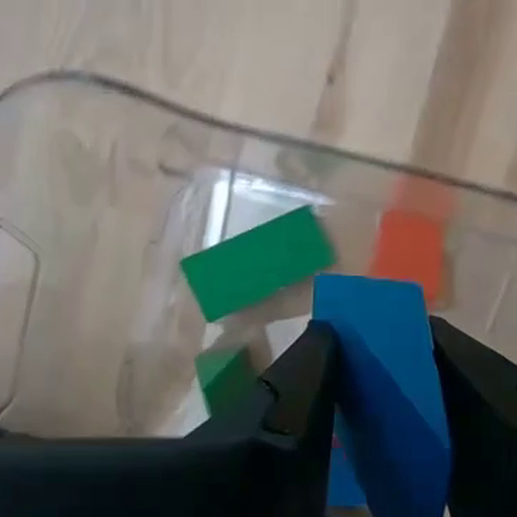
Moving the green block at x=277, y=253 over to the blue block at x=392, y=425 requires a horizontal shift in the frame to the right.
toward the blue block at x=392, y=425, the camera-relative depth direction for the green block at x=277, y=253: closer
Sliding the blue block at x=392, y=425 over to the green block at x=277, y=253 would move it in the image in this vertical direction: up.
